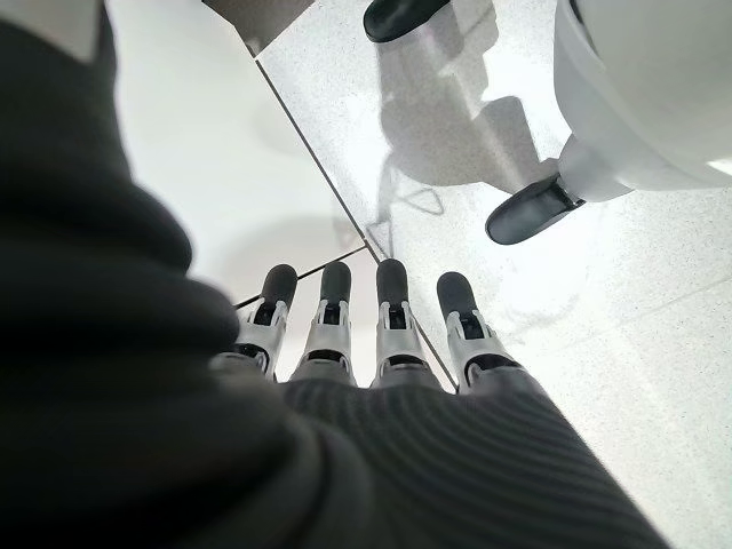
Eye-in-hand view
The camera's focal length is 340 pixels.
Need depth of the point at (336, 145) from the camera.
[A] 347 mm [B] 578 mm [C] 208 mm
[B]
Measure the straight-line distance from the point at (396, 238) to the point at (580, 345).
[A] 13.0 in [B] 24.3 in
[A]
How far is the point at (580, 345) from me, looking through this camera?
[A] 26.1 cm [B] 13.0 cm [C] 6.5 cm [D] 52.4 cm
[D]
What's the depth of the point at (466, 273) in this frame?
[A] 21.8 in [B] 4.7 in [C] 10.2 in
[A]
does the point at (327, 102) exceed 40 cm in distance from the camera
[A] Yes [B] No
[A]
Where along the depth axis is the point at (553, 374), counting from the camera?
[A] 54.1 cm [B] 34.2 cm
[A]
